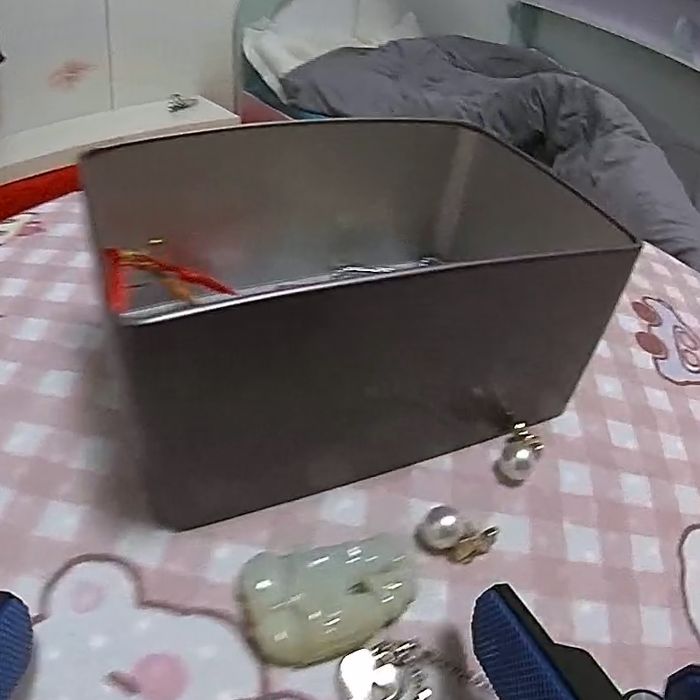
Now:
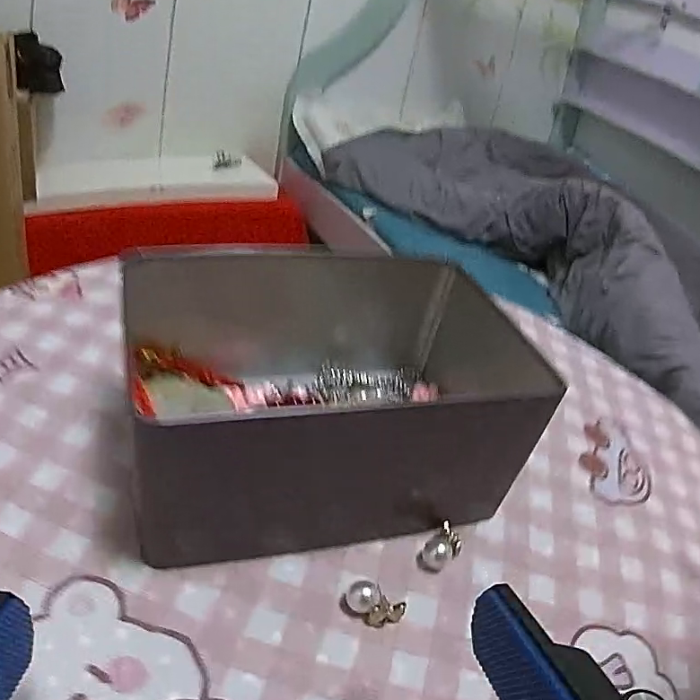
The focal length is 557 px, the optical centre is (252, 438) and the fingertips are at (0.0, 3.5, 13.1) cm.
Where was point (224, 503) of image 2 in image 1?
[249, 431]
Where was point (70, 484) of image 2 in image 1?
[54, 443]
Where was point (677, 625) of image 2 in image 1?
out of view
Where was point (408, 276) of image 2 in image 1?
[421, 139]
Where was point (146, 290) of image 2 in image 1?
[113, 181]
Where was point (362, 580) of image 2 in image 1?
[438, 507]
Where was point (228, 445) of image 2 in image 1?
[240, 345]
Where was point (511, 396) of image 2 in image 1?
[577, 252]
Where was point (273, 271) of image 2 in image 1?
[261, 146]
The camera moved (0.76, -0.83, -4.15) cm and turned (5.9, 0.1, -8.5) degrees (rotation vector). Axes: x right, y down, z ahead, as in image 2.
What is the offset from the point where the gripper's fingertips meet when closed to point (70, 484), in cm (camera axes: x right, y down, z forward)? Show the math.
Match in image 1: (54, 443)
Lens distortion: small
Without the rotation = (54, 443) rotated by (-5.9, -0.1, 8.5) degrees = (49, 471)
Disparity in x = 49 - 70 = -21 px
Pixels from centre = 49 - 252 = -203 px
Depth = (focal length * move right - pixels from centre * move ahead) / disparity = (557 * 0.76 - (-203) * (-4.15)) / (-21) = (423.32 - 842.45) / (-21) = -419.13 / (-21) = 20.0 cm
Right of the camera ≈ -6.8 cm
Down from the camera ≈ 1.7 cm
From the fingertips = (right, down, depth) - fingertips = (-6.8, 1.7, 20.0) - (0.0, 3.5, 13.1) = (-6.8, -1.8, 6.9) cm
Is that point where the fingertips would close? no
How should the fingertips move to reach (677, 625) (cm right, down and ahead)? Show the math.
Match in image 1: out of view, so can't triangulate
Depth ≈ 17.3 cm
Right of the camera ≈ 17.9 cm
Down from the camera ≈ 7.9 cm
From the fingertips = (right, down, depth) - fingertips = (17.9, 7.9, 17.3) - (0.0, 3.5, 13.1) = (17.9, 4.4, 4.2) cm
Is that point where the fingertips would close? no
